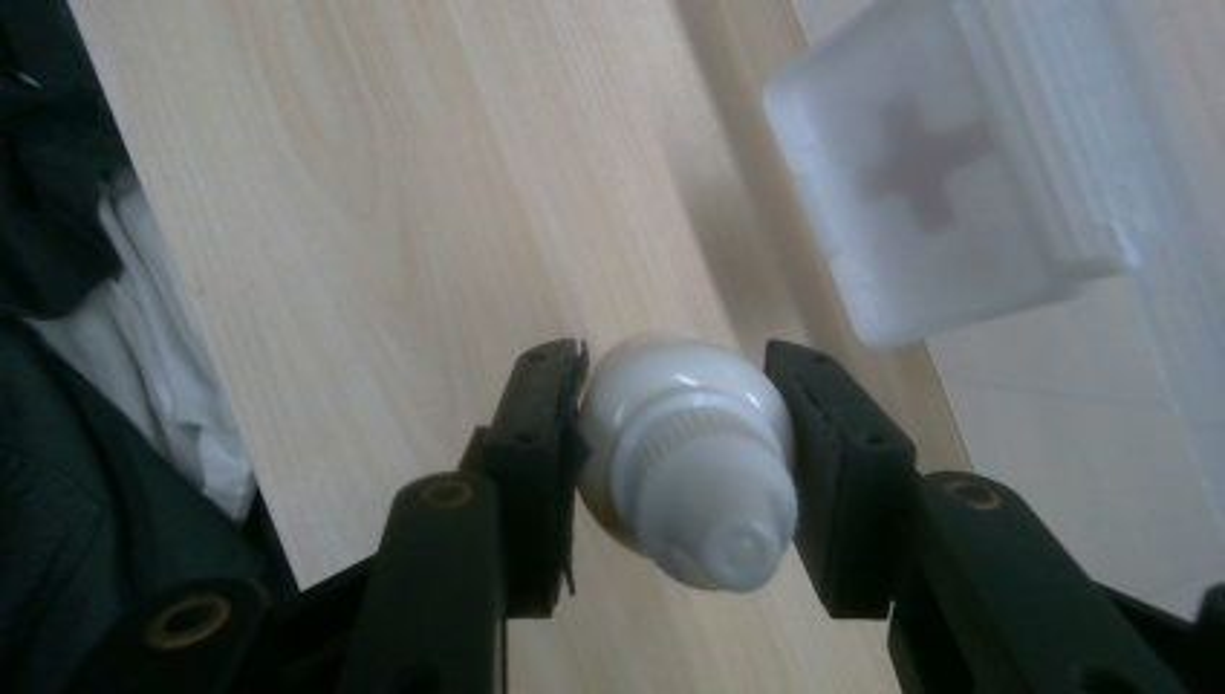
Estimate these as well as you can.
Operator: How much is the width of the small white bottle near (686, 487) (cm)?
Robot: ~2.7 cm
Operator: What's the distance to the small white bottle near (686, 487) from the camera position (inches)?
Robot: ~2.8 in
